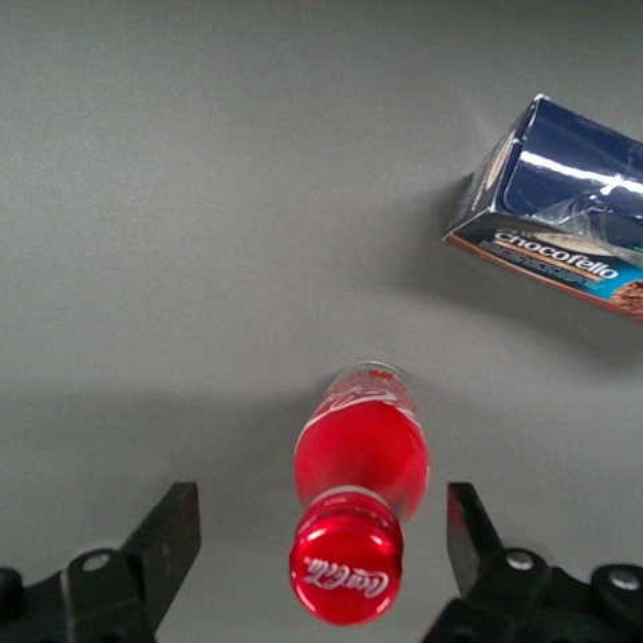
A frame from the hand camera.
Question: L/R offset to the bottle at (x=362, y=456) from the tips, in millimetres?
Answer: 14 mm to the right

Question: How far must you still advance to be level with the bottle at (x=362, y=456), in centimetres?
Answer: Around 1.3 cm

